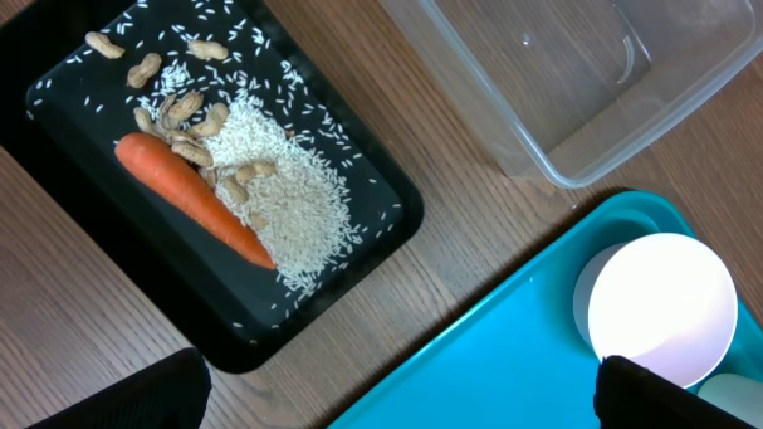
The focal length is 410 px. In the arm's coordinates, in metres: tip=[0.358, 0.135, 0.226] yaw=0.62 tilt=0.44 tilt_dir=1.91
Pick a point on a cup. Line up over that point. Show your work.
Cup: at (655, 296)
Going straight down, the gripper lands at: (364, 260)
Gap right in the image ≈ 0.237 m
Gap up in the image ≈ -0.028 m
Image right, in the arm's axes = (cos(yaw), sin(yaw)) = (cos(0.62), sin(0.62)) = (0.814, 0.581)
Image up, in the arm's axes = (-sin(yaw), cos(yaw)) = (-0.581, 0.814)
Move = gap right × image right + gap up × image up = 0.237 × (0.814, 0.581) + (-0.028) × (-0.581, 0.814) = (0.209, 0.115) m
Goal = tip + move = (0.358, 0.135) + (0.209, 0.115) = (0.567, 0.250) m
Distance to move = √(0.209² + 0.115²) = 0.239 m
Lined up before moving (within 0.02 m)? 0.239 ≥ 0.02, so no
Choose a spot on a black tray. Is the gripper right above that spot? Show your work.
Black tray: at (196, 295)
Going straight down, the gripper lands at: (364, 260)
Gap right in the image ≈ -0.127 m
Gap up in the image ≈ -0.026 m
Image right, in the arm's axes = (cos(yaw), sin(yaw)) = (cos(0.62), sin(0.62)) = (0.814, 0.581)
Image up, in the arm's axes = (-sin(yaw), cos(yaw)) = (-0.581, 0.814)
Move = gap right × image right + gap up × image up = -0.127 × (0.814, 0.581) + (-0.026) × (-0.581, 0.814) = (-0.088, -0.095) m
Goal = tip + move = (0.358, 0.135) + (-0.088, -0.095) = (0.270, 0.040) m
Distance to move = √((-0.088)² + (-0.095)²) = 0.129 m
Lined up (within 0.02 m)? 0.129 ≥ 0.02, so no
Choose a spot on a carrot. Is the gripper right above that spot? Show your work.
Carrot: at (157, 167)
Going straight down, the gripper lands at: (364, 260)
Gap right in the image ≈ -0.143 m
Gap up in the image ≈ 0.066 m
Image right, in the arm's axes = (cos(yaw), sin(yaw)) = (cos(0.62), sin(0.62)) = (0.814, 0.581)
Image up, in the arm's axes = (-sin(yaw), cos(yaw)) = (-0.581, 0.814)
Move = gap right × image right + gap up × image up = -0.143 × (0.814, 0.581) + 0.066 × (-0.581, 0.814) = (-0.155, -0.029) m
Goal = tip + move = (0.358, 0.135) + (-0.155, -0.029) = (0.203, 0.106) m
Distance to move = √((-0.155)² + (-0.029)²) = 0.158 m
Lined up (within 0.02 m)? 0.158 ≥ 0.02, so no
